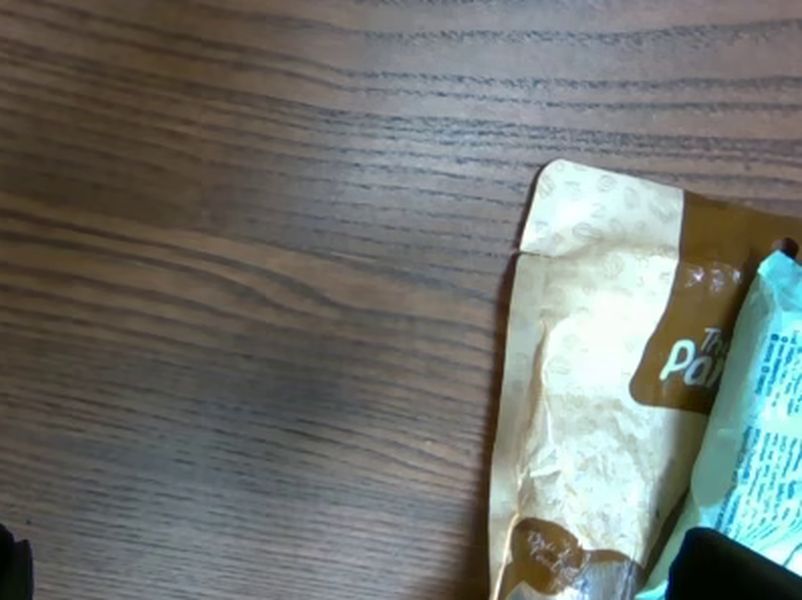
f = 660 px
To grab the tan snack bag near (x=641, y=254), do I steer left or right?
Right, I think.

What's the distance from my viewpoint to the tan snack bag?
It's about 187mm away.

